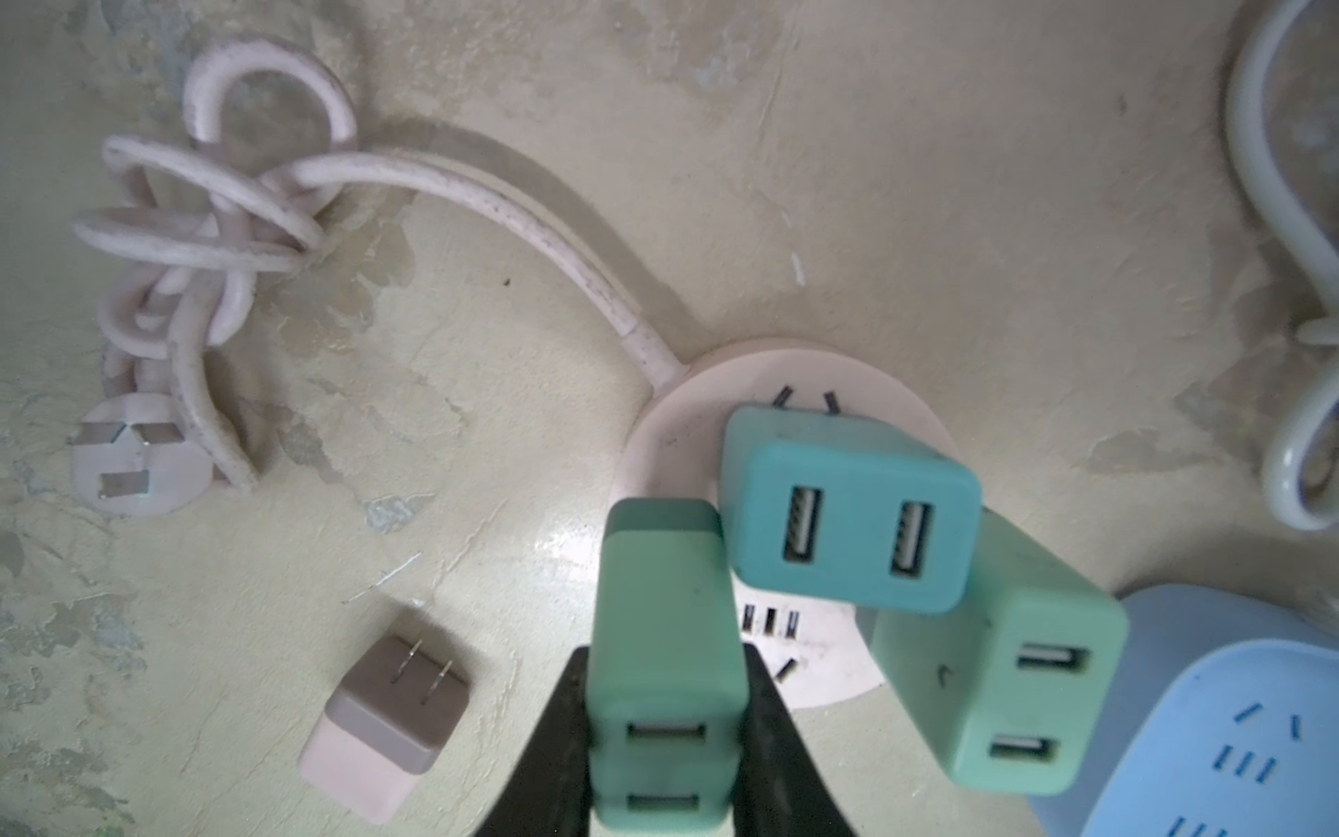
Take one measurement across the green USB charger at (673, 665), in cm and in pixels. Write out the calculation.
Real size: about 2.5 cm
Opposite edges: (587, 665), (745, 665)
Size in the image = 745 - 587 = 158 px
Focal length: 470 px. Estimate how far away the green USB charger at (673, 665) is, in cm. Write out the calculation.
Distance from the camera = focal length * real size / size in the image = 470 * 2.5 / 158 = 7.4 cm
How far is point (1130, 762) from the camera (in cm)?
13.5
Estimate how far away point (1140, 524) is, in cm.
14.9
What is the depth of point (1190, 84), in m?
0.124
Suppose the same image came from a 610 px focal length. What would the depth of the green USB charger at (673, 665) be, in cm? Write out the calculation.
Distance from the camera = focal length * real size / size in the image = 610 * 2.5 / 158 = 9.7 cm
